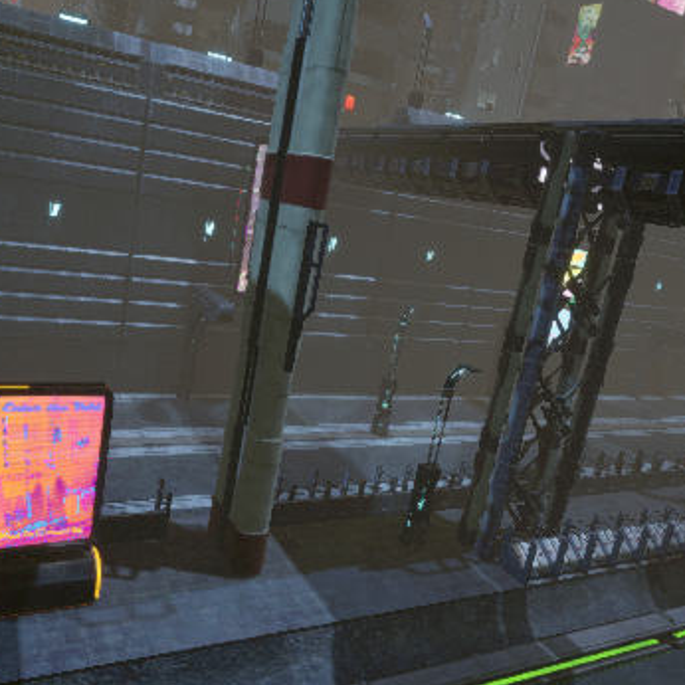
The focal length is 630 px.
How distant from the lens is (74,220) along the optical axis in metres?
22.9

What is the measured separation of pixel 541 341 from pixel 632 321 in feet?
89.1

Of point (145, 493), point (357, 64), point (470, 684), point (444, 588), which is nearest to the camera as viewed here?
point (470, 684)

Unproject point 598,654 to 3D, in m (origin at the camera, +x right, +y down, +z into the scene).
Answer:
(6.45, 7.99, 17.48)

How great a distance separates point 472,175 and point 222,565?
13.4 m

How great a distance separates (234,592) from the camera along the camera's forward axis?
49.4 ft

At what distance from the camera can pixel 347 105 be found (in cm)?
4078

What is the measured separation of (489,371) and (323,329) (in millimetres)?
11499

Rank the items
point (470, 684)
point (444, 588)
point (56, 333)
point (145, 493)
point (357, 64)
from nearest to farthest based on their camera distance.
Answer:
1. point (470, 684)
2. point (444, 588)
3. point (145, 493)
4. point (56, 333)
5. point (357, 64)

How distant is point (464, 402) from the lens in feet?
113

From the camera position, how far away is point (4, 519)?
15.7 m

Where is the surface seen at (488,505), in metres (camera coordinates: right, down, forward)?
(4.01, 4.62, 18.82)

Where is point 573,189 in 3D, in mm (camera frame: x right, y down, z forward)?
(5739, -3925, 16753)

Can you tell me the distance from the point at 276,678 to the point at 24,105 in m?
19.6

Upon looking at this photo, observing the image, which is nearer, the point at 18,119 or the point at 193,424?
the point at 18,119

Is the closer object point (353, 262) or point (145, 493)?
point (145, 493)

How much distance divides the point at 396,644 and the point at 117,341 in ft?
51.8

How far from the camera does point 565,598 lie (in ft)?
62.1

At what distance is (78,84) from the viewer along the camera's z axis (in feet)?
70.6

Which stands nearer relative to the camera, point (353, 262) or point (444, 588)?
point (444, 588)

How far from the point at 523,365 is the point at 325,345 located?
13.6m

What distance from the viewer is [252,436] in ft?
49.3

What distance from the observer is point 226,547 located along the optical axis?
16.0 meters
